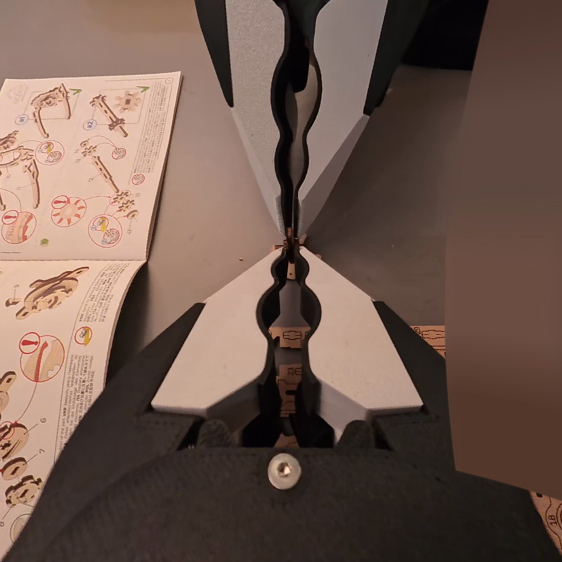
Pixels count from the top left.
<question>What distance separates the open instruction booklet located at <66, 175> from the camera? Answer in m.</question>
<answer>The depth is 0.197 metres.</answer>
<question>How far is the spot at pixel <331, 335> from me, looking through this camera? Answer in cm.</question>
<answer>The camera is 8.3 centimetres from the spot at pixel <331, 335>.</answer>
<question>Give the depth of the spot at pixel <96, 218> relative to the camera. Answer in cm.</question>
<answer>That's 18.4 centimetres.</answer>
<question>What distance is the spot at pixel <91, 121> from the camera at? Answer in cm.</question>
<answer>21.1 centimetres from the camera.</answer>
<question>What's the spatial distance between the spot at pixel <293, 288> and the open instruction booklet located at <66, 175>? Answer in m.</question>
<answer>Roughly 0.173 metres.</answer>
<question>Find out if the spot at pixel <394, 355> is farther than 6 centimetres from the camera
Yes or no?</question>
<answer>yes</answer>
